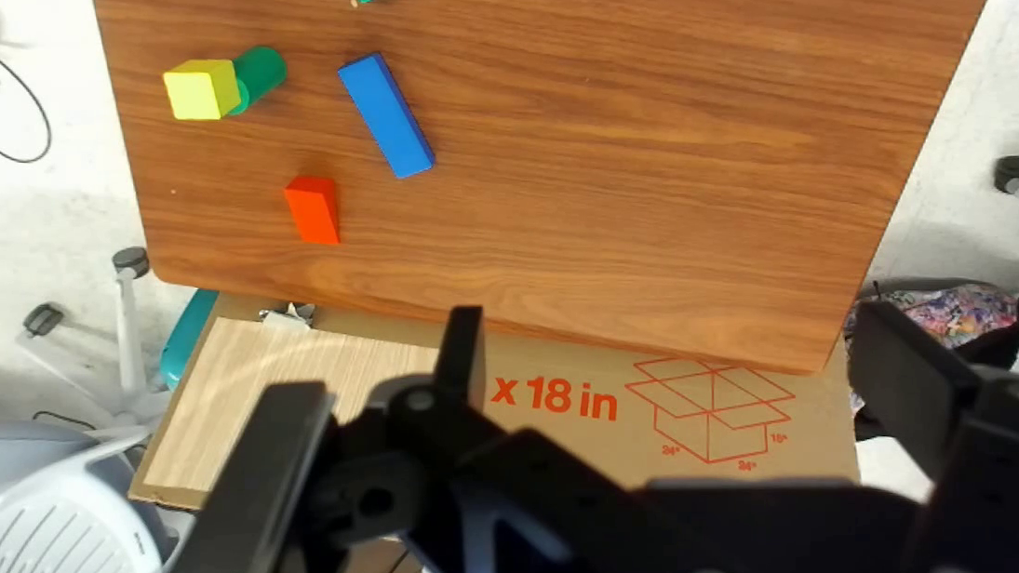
Of the green cylinder at pixel column 261, row 73 and the orange-red wedge at pixel column 315, row 209, nearest the camera position is the green cylinder.
The width of the orange-red wedge at pixel column 315, row 209 is 38 mm.
Along its longest axis, the blue oblong block at pixel column 387, row 115 measures 90 mm.
The yellow cube at pixel column 202, row 90 and the blue oblong block at pixel column 387, row 115 differ in depth, and the closer of them is the yellow cube.
